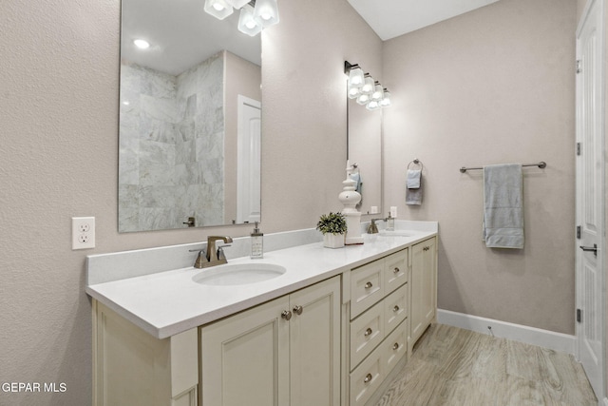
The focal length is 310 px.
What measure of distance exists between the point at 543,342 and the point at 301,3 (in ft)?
9.61

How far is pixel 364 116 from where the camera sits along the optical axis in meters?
2.68

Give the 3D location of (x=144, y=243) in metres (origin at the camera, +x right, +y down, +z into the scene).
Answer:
(-0.62, 0.16, 1.19)

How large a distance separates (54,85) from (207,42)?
669 millimetres

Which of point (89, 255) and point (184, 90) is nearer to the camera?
point (89, 255)

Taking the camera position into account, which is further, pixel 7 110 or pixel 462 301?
pixel 462 301

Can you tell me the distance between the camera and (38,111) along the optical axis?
0.94 m

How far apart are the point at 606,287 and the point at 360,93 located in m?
1.92

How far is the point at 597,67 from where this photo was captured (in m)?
1.65

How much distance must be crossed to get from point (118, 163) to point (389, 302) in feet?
4.88

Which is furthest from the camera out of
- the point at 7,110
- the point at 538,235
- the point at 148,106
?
the point at 538,235

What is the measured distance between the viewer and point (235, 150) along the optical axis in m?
1.50

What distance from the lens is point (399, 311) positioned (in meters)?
1.86

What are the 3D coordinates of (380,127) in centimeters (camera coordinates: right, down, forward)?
(74, -72, 294)

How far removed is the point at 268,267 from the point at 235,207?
0.36m

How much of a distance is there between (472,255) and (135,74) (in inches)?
104

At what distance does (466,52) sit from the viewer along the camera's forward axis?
2592mm

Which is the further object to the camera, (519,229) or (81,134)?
(519,229)

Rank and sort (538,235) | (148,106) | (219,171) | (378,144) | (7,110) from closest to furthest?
1. (7,110)
2. (148,106)
3. (219,171)
4. (538,235)
5. (378,144)

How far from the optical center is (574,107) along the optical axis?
2.14 m

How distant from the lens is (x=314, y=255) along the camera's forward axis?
5.10ft

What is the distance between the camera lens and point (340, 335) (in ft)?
4.19

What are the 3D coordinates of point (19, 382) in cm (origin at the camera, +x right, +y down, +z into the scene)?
(-85, 54, 91)
